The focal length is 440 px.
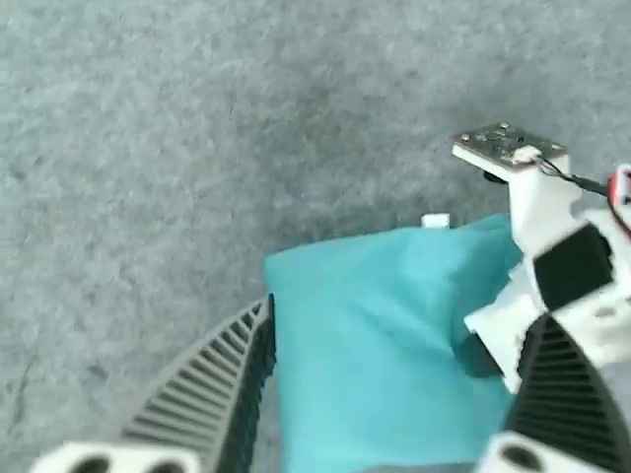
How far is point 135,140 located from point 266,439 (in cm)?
18.7

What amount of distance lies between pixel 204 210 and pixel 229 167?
0.029 metres

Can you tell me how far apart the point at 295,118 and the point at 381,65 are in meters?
0.066

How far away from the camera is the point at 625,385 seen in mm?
304

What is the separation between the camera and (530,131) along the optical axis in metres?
0.300

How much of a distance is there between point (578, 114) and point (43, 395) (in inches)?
14.74

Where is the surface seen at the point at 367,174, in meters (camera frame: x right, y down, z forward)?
(0.033, -0.039, 0.277)

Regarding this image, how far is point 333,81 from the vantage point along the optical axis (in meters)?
0.276

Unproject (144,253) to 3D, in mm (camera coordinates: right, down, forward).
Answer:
(-95, 9, 252)

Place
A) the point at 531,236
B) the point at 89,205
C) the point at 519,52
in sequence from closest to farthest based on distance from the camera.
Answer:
the point at 531,236 → the point at 89,205 → the point at 519,52

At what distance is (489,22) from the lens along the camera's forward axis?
0.982 feet

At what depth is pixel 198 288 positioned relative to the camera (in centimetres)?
25.6

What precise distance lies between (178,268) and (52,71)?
0.425 feet

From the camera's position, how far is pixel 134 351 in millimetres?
247

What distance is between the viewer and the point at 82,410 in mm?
240

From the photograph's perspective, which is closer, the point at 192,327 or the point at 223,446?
the point at 223,446

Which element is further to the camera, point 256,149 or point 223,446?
point 256,149

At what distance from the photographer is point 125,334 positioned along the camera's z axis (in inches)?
9.72

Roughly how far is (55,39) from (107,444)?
0.253 meters

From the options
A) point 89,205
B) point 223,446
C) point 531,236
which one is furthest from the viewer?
point 89,205

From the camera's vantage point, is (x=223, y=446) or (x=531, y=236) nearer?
(x=223, y=446)

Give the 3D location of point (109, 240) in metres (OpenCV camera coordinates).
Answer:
(-0.113, 0.001, 0.249)

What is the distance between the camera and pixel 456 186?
288 mm
